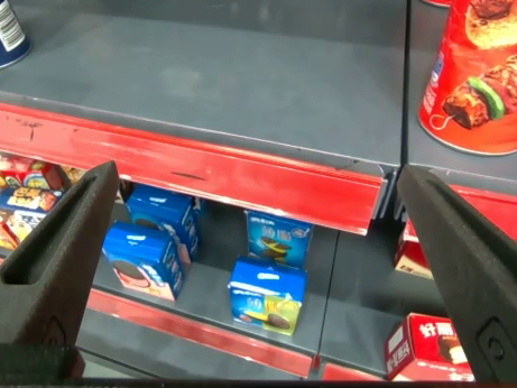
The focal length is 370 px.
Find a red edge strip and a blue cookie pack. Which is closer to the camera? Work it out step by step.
Red edge strip: pixel (220, 339), depth ≈ 61.1 cm
Blue cookie pack: pixel (267, 286), depth ≈ 49.7 cm
Compare the depths: 49.7 < 61.1
Answer: blue cookie pack
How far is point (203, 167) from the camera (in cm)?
26.7
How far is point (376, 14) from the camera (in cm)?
34.7
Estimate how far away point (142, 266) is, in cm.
55.6
